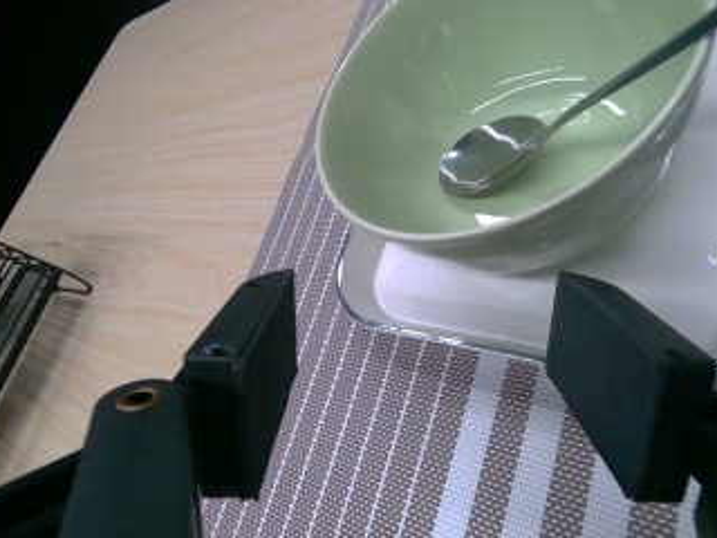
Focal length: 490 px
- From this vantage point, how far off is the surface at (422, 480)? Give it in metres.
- The camera is 0.174 metres from the surface at (422, 480).
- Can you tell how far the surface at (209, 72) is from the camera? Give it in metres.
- 0.444 metres from the camera.
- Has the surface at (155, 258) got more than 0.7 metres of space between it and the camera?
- No.
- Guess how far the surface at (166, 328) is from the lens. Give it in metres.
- It's roughly 0.309 metres from the lens.
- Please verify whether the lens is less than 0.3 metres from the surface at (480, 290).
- Yes.
